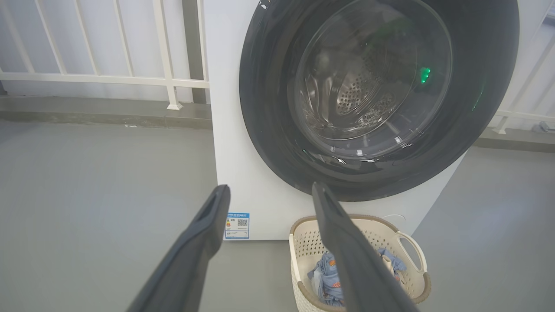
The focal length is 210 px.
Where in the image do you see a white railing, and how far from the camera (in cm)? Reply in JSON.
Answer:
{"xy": [104, 78], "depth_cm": 106.9}

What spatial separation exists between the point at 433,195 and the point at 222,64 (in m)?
0.606

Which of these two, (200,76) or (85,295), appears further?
(200,76)

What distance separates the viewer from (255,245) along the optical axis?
2.003 ft

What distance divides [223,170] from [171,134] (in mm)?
802

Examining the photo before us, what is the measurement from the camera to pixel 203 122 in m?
1.134

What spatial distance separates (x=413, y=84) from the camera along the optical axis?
44.2cm

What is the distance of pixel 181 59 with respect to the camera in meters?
1.075

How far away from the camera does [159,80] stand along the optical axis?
110.3 cm

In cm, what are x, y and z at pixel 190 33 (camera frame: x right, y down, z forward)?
(-40.3, -56.2, 100.2)

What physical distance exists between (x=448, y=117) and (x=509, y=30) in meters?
0.163

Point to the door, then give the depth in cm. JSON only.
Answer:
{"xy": [269, 108], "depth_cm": 38.3}

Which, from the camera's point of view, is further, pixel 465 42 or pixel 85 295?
pixel 85 295

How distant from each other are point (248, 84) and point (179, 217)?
517 mm

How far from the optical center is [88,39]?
0.961 m

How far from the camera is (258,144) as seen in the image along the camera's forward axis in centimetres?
40.6

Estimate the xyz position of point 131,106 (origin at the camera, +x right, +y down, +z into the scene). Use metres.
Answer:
(-0.802, -0.249, 1.171)

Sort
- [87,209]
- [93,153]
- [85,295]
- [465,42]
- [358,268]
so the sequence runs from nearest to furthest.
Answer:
[358,268] < [465,42] < [85,295] < [87,209] < [93,153]

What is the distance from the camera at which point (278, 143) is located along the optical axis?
41.2 centimetres
